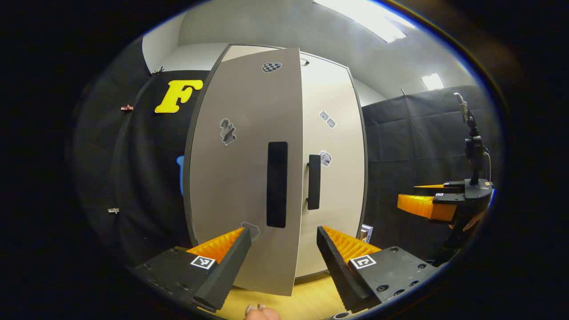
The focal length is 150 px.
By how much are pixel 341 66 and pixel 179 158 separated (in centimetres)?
94.2

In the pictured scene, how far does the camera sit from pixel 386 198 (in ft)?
3.14

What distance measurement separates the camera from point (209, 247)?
90 millimetres

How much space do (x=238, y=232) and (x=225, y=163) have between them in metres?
0.15

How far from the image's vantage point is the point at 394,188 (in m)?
0.91

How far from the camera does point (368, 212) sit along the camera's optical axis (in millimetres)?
1088

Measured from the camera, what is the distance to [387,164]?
998 millimetres

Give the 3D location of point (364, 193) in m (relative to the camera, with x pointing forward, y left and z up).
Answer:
(0.364, -0.238, -0.105)

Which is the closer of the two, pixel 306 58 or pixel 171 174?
pixel 306 58

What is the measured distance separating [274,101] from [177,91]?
0.87m

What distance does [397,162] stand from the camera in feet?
3.00

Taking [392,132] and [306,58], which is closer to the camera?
[306,58]

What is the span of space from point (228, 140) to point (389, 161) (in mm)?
1251

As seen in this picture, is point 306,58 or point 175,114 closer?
point 306,58

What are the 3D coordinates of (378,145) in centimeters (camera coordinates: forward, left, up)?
(108.0, -86.5, 17.9)

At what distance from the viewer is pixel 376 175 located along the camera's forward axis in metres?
1.08

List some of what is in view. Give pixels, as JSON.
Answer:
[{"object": "handle", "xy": [277, 184]}]

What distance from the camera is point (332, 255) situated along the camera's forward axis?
0.09m
